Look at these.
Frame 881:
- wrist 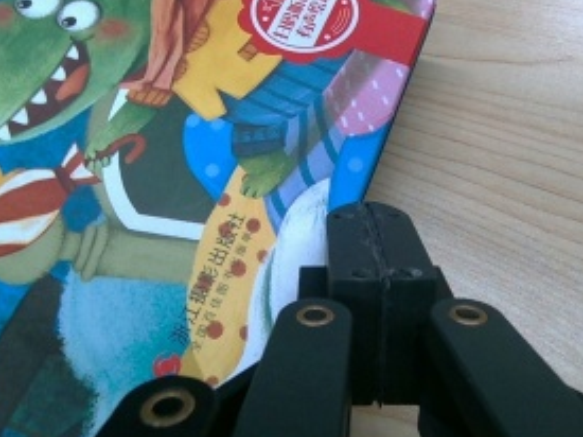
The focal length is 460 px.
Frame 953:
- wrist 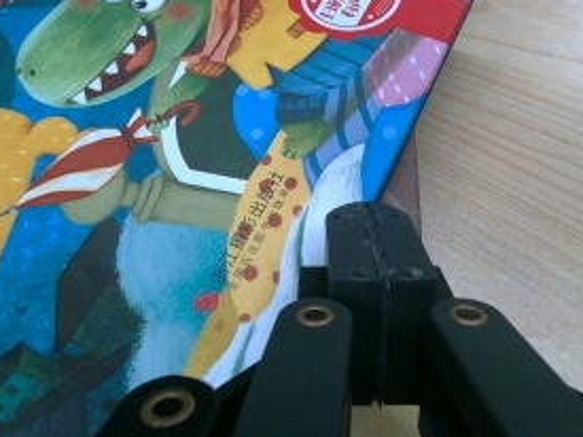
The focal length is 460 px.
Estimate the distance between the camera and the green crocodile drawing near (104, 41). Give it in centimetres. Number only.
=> 19.5
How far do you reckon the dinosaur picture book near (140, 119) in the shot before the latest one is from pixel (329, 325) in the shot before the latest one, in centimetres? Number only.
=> 6.5
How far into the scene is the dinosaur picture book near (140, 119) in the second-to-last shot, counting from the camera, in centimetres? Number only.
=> 10.2
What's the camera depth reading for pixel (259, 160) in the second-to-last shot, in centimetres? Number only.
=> 9.8
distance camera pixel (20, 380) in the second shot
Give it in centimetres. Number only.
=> 13.1
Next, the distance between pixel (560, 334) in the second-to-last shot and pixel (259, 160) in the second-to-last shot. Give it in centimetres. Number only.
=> 8.3
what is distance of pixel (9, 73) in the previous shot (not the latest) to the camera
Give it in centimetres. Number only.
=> 10.9
